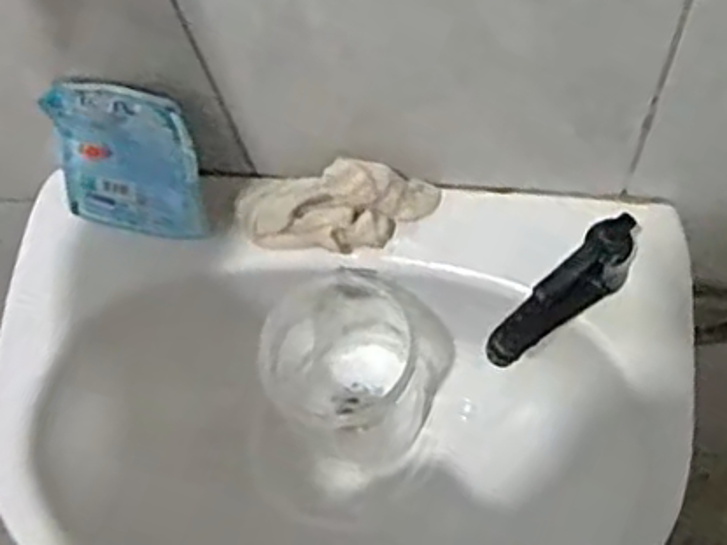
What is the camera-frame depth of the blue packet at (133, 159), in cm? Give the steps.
Edges: (51, 85), (207, 230)
True span parallel to the image plane: about 13.3 cm
Span in the image = sqrt((207 - 51)^2 + (230 - 85)^2) = 213 px
Focal length: about 980 px
Distance from the camera = focal length * true span / span in the image = 980 * 13.3 / 213 = 61.2 cm
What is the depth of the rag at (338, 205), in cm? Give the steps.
Edges: (236, 199), (434, 211)
True span parallel to the image plane: about 12.6 cm
Span in the image = sqrt((434 - 236)^2 + (211 - 199)^2) = 198 px
Distance from the camera = focal length * true span / span in the image = 980 * 12.6 / 198 = 62.4 cm
